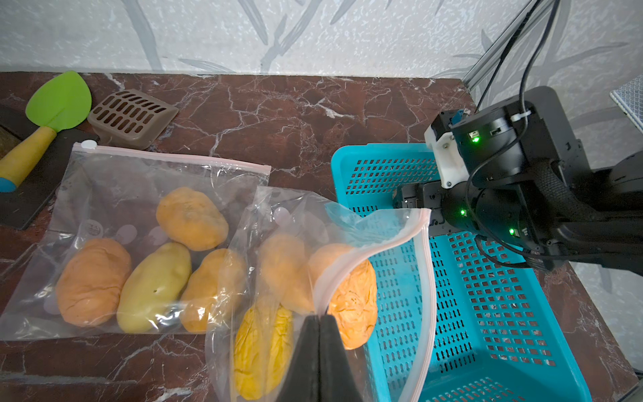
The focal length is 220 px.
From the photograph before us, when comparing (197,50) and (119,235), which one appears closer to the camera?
(119,235)

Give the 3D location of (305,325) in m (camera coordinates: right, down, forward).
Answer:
(-0.005, 0.045, 0.086)

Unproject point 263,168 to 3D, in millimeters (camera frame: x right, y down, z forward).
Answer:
(-89, -46, 351)

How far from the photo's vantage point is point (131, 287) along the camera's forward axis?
23.3 centimetres

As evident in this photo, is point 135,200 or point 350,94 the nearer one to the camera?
point 135,200

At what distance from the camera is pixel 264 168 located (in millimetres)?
351

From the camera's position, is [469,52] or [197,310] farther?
[469,52]

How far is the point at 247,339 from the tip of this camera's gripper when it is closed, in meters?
0.156

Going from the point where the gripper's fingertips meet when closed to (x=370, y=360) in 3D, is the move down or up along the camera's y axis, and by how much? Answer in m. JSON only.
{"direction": "down", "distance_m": 0.099}

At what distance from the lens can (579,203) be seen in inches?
6.34

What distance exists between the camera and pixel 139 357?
26.0cm

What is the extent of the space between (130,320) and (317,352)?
0.248m

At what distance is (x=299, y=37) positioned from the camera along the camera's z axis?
1.501ft

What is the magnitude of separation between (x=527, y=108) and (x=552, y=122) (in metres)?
0.020

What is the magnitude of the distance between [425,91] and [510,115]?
47.7cm

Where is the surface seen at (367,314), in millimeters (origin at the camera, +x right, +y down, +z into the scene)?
(38, 85, 179)

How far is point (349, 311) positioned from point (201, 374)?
223 millimetres

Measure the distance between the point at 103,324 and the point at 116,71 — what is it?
399 millimetres

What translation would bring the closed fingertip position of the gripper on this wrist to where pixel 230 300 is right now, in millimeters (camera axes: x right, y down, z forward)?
(-100, 55, 157)

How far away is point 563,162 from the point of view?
0.166 meters

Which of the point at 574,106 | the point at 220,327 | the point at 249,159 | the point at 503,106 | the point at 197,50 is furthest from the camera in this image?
the point at 574,106

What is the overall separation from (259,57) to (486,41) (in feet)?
1.931

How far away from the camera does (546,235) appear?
0.182 metres

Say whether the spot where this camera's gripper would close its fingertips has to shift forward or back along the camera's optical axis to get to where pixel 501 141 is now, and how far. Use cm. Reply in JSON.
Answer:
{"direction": "forward", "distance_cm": 8.8}

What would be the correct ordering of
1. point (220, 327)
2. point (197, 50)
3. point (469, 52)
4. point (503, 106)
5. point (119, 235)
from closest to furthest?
point (503, 106), point (220, 327), point (119, 235), point (197, 50), point (469, 52)

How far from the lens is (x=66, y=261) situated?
0.835ft

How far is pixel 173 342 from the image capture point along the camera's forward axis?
27.2 centimetres
